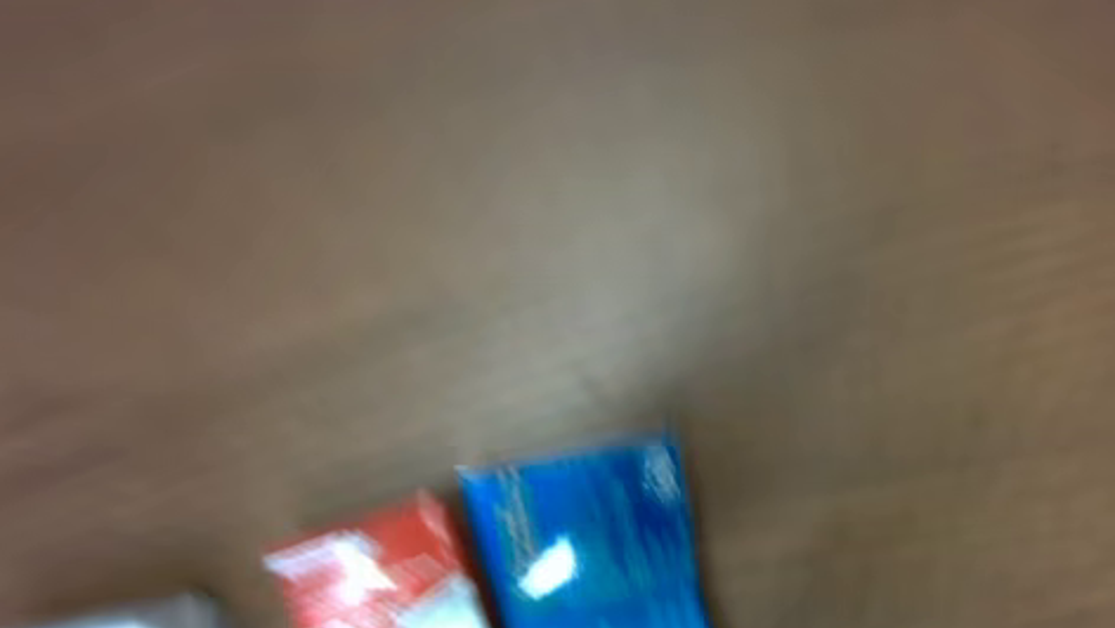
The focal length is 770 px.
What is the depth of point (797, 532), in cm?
32.4
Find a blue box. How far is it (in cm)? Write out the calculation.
Position in the image: (579, 515)
Edges: (501, 612), (695, 569)
Apparent size = sqrt((695 - 501)**2 + (612 - 569)**2) = 199 px
True size ~ 7.6 cm
Distance = focal length * true size / apparent size = 770 * 7.6 / 199 = 29.4 cm
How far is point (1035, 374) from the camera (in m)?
0.320
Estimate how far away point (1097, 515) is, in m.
0.324
